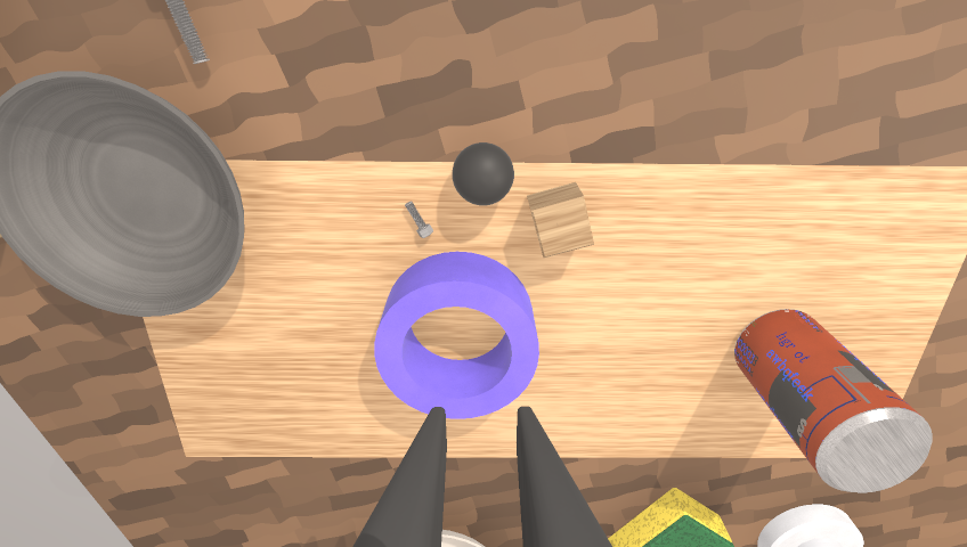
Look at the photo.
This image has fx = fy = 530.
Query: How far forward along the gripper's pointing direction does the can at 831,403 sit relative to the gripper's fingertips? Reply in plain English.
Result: I'd say 137 mm.
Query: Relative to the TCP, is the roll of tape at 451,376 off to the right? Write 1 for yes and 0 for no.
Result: 0
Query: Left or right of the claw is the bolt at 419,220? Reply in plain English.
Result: Left, as far as I can tell.
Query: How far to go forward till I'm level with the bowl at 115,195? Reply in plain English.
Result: The bowl at 115,195: 238 mm.
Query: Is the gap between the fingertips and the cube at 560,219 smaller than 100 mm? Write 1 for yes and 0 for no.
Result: 0
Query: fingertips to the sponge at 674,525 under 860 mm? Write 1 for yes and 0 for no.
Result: 1
